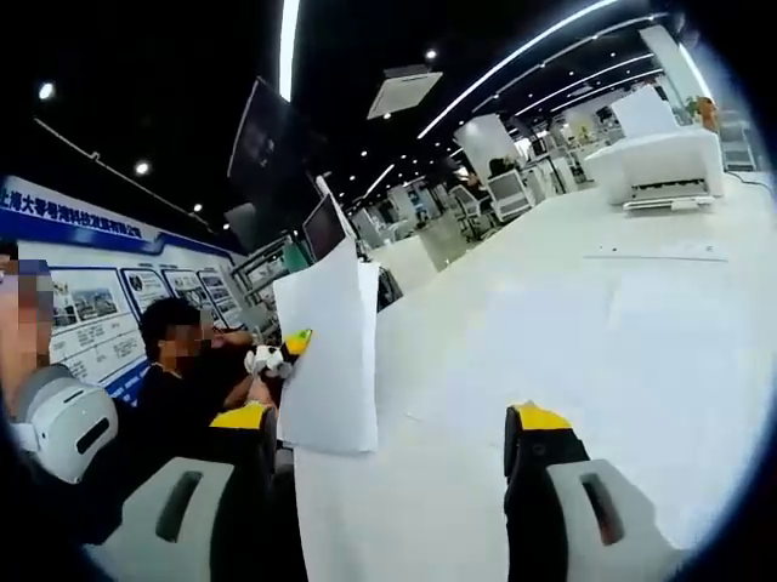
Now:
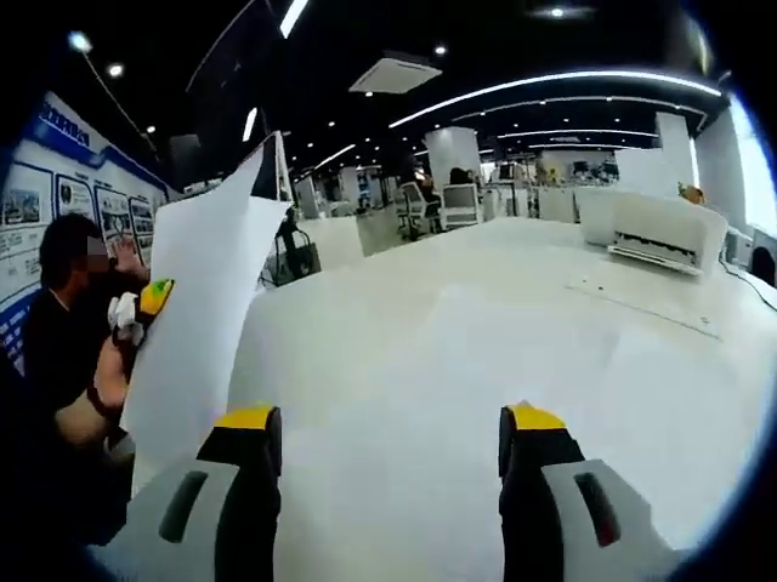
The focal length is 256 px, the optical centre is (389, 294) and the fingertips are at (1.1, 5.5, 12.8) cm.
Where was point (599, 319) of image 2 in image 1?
[613, 279]
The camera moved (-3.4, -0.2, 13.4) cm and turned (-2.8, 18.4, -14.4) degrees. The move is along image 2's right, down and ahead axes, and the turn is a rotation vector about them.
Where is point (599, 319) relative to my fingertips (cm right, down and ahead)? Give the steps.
In image 1: (613, 279)
Lens distortion: noticeable, but triangulation still works here
Without the rotation = (613, 279) rotated by (2.8, -18.4, 14.4) degrees = (496, 307)
Parallax in x = 496 - 599 = -103 px
Pixels from centre = 496 - 389 = 107 px
Depth = (focal length * move right - pixels from centre * move ahead) / parallax = (256 * (-3.4) - 107 * 13.4) / (-103) = (-870.4 - 1433.8) / (-103) = -2304.2 / (-103) = 22.4 cm
Right of the camera ~ 24.6 cm
Down from the camera ~ 3.0 cm
Offset = (right, down, depth) - fingertips = (24.6, 3.0, 22.4) - (1.1, 5.5, 12.8) = (23.5, -2.5, 9.6) cm
If I closed now, would that point be between the fingertips? no
